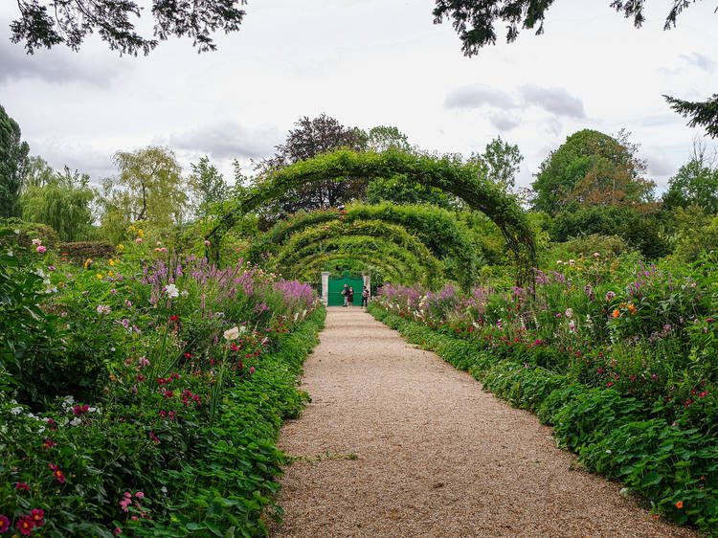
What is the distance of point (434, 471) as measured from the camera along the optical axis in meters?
3.25

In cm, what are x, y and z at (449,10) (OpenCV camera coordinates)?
(77, -221, 419)

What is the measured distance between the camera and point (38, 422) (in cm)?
187

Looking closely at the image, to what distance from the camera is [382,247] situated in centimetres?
1781

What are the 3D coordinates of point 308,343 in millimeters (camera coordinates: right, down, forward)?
(-994, 1468, 9719)

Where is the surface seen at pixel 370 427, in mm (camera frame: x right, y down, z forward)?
(105, 1384, 4293)

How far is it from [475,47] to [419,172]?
3.31m

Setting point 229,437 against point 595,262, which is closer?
point 229,437

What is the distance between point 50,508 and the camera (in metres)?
1.50

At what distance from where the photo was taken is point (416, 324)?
13.0 metres

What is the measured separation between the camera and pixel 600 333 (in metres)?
4.46

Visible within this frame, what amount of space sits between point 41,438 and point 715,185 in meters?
35.8

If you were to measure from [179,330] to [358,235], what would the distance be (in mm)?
10896

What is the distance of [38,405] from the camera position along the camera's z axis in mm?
2398

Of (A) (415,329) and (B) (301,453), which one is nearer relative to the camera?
(B) (301,453)

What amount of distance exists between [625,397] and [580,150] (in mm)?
40998

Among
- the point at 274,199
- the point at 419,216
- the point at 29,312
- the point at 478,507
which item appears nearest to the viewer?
the point at 29,312

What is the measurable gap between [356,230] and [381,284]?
1582 cm

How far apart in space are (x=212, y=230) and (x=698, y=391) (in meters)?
6.62

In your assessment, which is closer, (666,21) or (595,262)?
(666,21)

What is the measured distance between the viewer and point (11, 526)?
4.58ft

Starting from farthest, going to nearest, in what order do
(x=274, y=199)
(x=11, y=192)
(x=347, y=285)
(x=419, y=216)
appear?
(x=347, y=285), (x=11, y=192), (x=419, y=216), (x=274, y=199)

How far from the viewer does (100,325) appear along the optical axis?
280 cm
